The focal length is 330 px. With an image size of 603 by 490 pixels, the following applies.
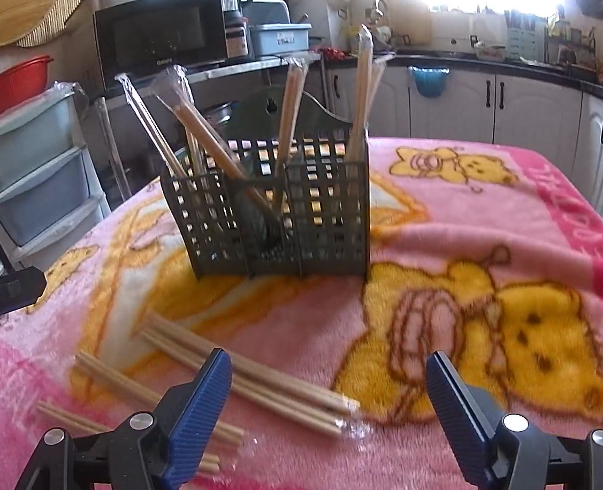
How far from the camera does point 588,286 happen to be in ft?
0.696

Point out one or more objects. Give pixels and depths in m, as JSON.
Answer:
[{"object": "dark green perforated utensil holder", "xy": [273, 215], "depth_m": 0.268}, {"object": "microwave", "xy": [161, 33], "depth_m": 0.739}, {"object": "pink bear-print blanket", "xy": [414, 471], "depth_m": 0.136}]

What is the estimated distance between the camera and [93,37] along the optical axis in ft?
2.090

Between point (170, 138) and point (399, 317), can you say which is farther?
point (170, 138)

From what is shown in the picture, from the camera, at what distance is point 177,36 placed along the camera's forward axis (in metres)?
0.772

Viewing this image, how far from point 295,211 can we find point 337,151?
0.260 ft

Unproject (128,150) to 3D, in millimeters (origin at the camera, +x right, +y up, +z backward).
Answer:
(-691, 386, -1140)

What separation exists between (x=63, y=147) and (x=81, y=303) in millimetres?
616

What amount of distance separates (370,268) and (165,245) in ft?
0.845

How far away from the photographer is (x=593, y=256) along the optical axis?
0.228 m

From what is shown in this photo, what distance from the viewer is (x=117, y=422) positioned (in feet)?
0.607

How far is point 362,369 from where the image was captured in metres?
0.202

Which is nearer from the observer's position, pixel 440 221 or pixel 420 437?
pixel 420 437

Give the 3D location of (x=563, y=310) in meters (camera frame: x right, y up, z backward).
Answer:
(0.212, -0.049, -0.201)

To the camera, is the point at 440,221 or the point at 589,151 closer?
the point at 440,221

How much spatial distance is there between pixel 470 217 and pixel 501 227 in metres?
0.039

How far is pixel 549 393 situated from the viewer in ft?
0.492

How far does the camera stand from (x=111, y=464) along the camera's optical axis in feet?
0.175
